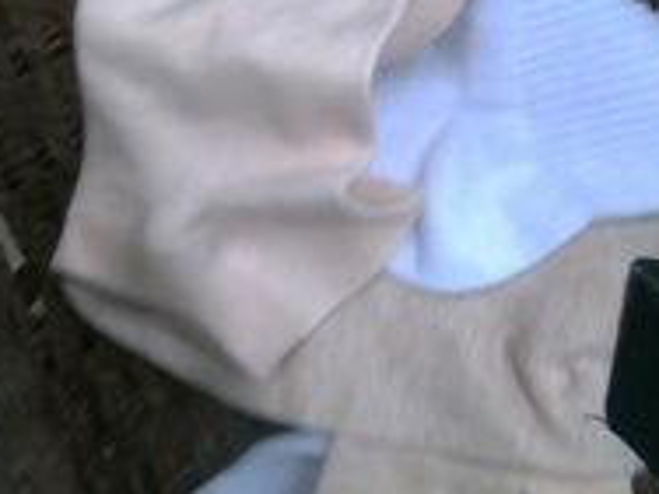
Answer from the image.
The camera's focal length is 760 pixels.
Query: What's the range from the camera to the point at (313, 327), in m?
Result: 0.197 m.
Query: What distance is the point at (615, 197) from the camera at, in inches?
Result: 7.6 in.
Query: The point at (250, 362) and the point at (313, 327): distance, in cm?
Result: 1.9 cm.
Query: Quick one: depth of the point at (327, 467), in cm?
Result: 19.8 cm.
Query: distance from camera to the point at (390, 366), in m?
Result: 0.198 m.
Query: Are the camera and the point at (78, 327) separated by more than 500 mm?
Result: No.
